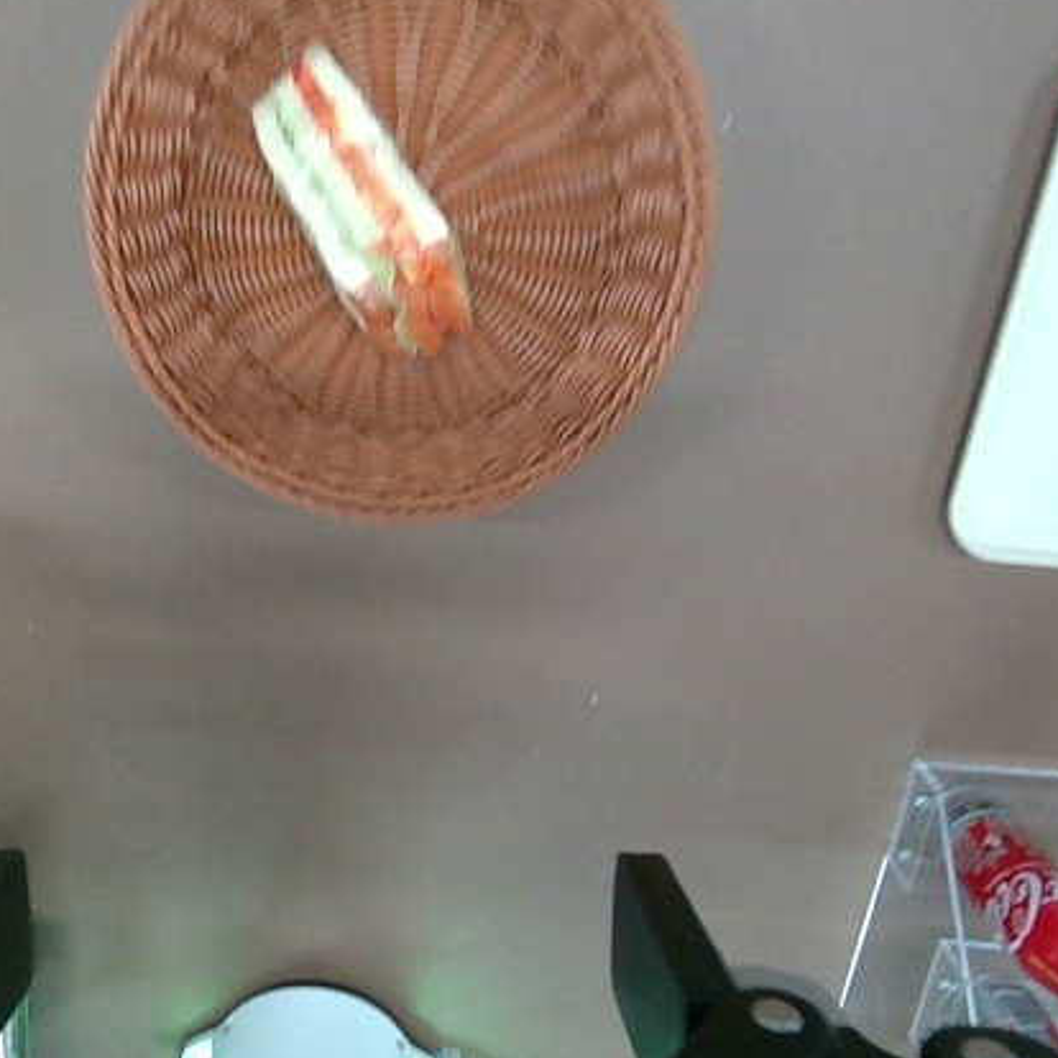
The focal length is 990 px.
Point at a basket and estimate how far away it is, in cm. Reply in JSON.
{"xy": [221, 359], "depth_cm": 52.3}
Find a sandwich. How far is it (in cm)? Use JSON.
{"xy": [359, 198], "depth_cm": 41.3}
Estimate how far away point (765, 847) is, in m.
0.642
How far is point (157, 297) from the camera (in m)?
0.497
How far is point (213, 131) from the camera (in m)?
0.491
